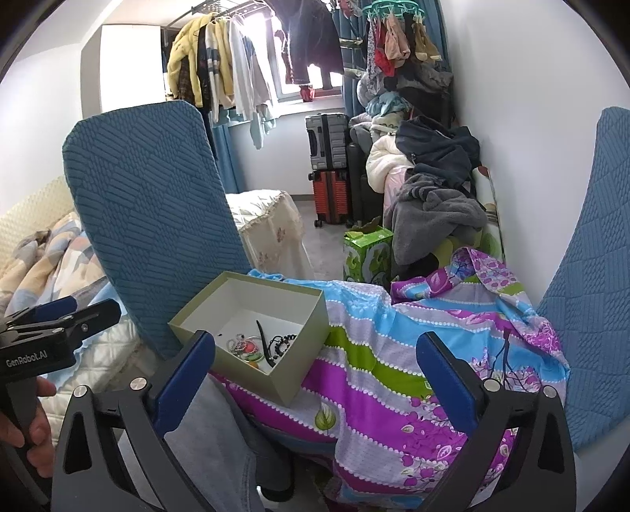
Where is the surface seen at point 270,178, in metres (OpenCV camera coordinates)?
(-0.449, -0.897, 2.436)

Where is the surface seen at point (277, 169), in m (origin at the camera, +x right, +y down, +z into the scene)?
(-0.359, -0.964, 2.350)

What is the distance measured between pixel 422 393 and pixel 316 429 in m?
0.176

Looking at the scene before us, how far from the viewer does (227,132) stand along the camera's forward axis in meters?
2.129

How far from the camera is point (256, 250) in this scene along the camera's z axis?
732mm

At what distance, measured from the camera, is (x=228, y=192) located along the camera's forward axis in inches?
94.33

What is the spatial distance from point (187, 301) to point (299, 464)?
0.545 m

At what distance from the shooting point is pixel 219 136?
82.23 inches

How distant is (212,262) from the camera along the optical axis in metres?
0.522

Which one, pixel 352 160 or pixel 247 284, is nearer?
pixel 247 284

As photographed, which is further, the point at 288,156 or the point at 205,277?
the point at 288,156

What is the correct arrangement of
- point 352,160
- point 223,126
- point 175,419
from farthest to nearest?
point 223,126
point 352,160
point 175,419

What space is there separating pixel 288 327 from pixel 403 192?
60.7cm

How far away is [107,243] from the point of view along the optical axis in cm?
28.3

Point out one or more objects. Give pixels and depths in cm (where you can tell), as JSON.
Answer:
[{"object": "floral cloth", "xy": [394, 355], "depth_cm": 39.2}, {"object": "green box", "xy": [252, 334], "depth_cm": 48.2}, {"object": "green carton", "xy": [368, 252], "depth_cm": 88.5}, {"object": "beaded bracelet", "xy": [281, 343]}]

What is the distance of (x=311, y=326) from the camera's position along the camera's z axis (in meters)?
0.365

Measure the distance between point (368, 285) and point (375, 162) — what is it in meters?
0.892

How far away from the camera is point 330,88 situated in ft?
3.759
